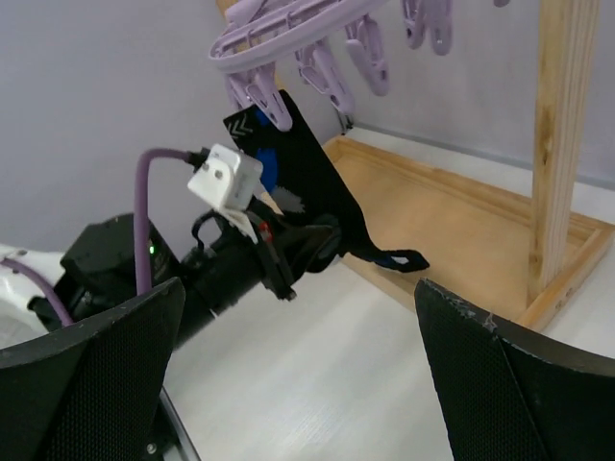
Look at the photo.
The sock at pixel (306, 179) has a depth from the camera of 37.7 cm.
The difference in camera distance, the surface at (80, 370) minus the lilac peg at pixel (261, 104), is -27.0 cm.
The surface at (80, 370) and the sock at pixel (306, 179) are 31.2 cm apart.
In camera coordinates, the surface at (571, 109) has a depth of 29.5 cm.
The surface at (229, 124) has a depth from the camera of 35.1 cm.
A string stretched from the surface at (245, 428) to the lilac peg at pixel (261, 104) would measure 43.3 cm.
